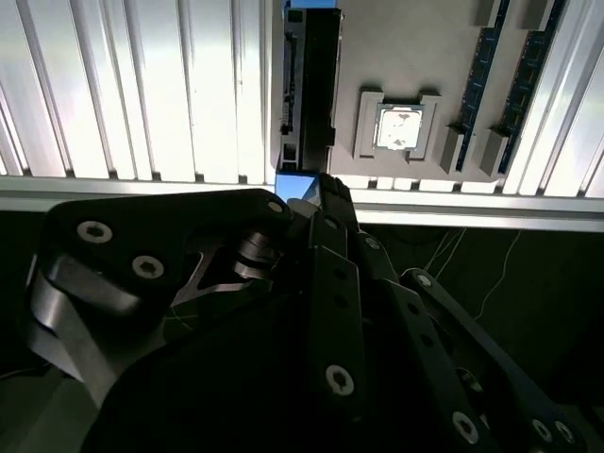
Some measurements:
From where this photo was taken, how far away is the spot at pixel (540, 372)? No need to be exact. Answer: Roughly 1.76 metres.
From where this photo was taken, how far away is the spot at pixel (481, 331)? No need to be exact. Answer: Roughly 0.11 metres.
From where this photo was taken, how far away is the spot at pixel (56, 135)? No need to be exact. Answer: Roughly 0.32 metres.
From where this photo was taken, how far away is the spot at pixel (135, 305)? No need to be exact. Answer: Roughly 0.07 metres.
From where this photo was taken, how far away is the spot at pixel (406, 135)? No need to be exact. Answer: Roughly 0.30 metres.
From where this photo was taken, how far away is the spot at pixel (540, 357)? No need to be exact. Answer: Roughly 1.70 metres.
